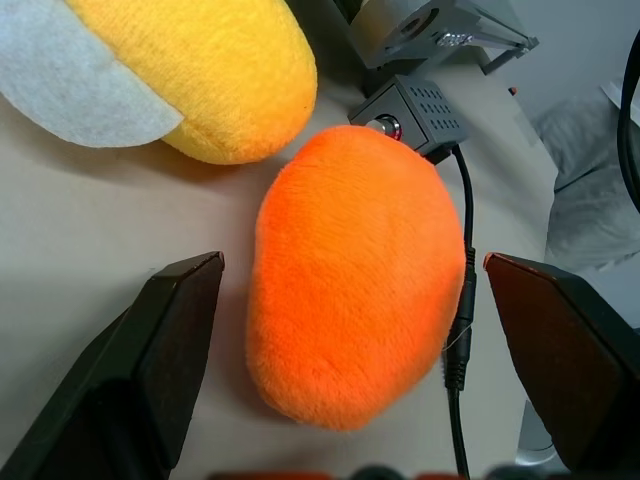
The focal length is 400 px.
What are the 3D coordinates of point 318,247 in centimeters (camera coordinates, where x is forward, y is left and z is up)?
(9.0, 0.0, -0.1)

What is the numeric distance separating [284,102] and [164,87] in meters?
0.03

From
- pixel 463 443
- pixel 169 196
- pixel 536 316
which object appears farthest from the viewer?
pixel 463 443

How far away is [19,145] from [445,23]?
0.15m

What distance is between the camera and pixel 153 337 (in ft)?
0.21

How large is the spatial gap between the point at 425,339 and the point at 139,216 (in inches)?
3.03

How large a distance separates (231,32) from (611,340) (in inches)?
3.73

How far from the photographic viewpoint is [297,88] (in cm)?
10.7

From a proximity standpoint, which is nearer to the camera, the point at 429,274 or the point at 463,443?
the point at 429,274

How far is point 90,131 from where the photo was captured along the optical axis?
0.08 m

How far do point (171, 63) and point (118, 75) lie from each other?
11 millimetres

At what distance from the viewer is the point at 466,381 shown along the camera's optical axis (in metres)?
0.17

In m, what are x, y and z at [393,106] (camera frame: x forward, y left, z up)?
(0.188, -0.036, 0.064)

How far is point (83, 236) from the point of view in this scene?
87mm

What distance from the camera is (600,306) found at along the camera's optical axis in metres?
0.07

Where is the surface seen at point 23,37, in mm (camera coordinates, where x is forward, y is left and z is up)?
(72, 55, 38)

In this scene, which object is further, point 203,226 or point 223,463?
point 203,226

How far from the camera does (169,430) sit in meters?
0.07

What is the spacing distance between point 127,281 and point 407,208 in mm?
69

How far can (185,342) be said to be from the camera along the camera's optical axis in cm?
7.6

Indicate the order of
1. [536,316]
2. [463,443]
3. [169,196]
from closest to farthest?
[536,316]
[169,196]
[463,443]

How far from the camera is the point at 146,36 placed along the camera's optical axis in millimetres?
80
